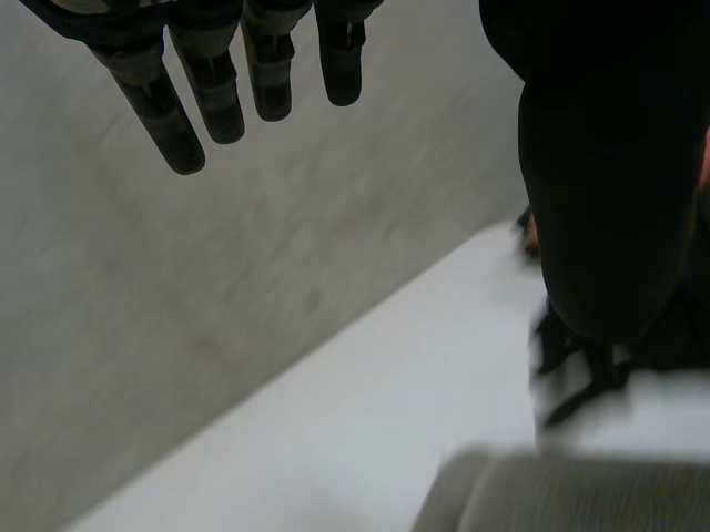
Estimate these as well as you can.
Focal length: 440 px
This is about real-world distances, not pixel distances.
### I want to know how far the point at (398, 344) is from the point at (87, 187).
44.6cm

### Tell me whether the point at (87, 187) is closer to the camera than the point at (516, 132).
yes

### how far apart the point at (516, 132) and the point at (341, 489)
90.6cm

### I'd like the distance from the camera to the point at (164, 238).
58.7cm

